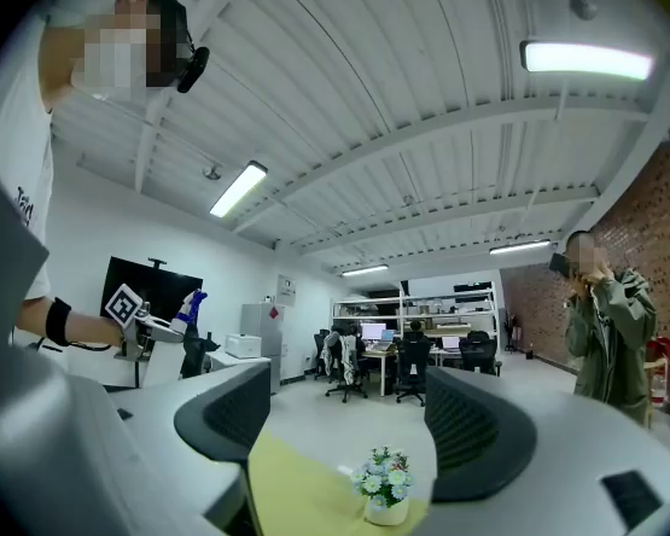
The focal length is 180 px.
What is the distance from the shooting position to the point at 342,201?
2.486m

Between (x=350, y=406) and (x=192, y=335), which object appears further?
(x=350, y=406)

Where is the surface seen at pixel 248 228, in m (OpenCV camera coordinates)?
(-1.624, -0.740, 3.264)

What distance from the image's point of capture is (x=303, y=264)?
13.531 ft

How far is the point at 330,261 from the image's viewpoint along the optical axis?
4.705m

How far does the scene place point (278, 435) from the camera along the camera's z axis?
144.2cm

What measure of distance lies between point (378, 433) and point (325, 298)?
10.942 feet

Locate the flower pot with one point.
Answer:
[383, 494]

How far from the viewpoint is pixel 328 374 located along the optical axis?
2851mm

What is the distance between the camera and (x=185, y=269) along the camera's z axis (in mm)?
2341

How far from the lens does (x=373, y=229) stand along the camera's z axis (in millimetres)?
3021

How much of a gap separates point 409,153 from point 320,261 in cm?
335.3

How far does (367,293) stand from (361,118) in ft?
15.923

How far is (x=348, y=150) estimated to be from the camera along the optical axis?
5.594 ft

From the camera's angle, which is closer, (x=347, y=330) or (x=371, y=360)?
(x=347, y=330)

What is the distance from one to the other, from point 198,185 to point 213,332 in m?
2.165

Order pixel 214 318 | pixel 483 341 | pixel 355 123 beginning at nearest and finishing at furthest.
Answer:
pixel 355 123 → pixel 483 341 → pixel 214 318

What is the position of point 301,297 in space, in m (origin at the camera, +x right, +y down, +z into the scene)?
(-0.739, 0.639, 3.927)
